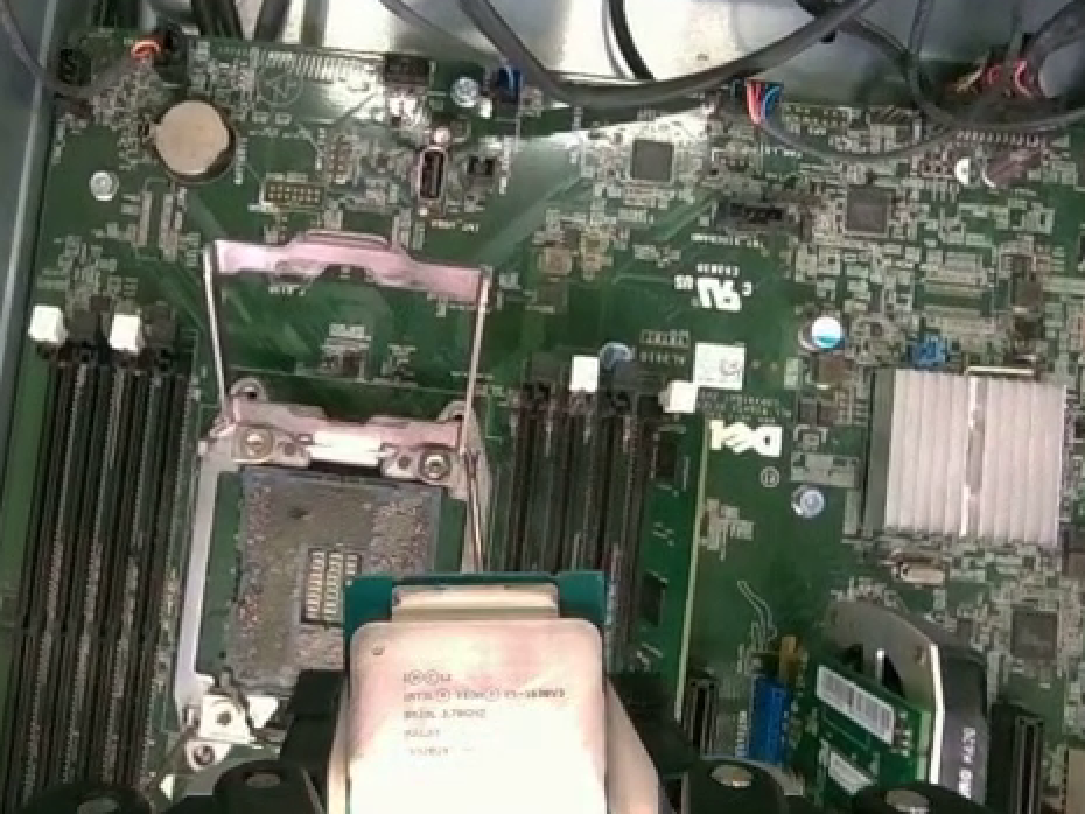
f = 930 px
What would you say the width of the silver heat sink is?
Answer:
I'd estimate 4.9 cm.
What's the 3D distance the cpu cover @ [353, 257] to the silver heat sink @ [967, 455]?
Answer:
The distance is about 16.4 cm.
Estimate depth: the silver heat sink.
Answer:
23.0 cm from the camera.
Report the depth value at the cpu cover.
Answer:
About 24.6 cm from the camera.
